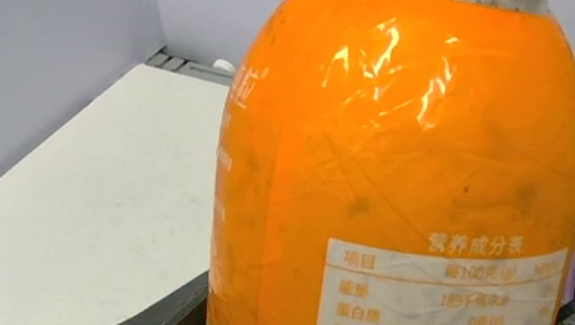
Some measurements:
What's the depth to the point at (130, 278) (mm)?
Approx. 729 millimeters.

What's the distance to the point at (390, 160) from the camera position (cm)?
Approx. 8.1 centimeters.

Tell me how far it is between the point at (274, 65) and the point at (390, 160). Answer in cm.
Approx. 2.2 centimeters.

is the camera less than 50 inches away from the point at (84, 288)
Yes.

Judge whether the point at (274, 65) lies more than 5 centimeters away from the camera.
Yes.

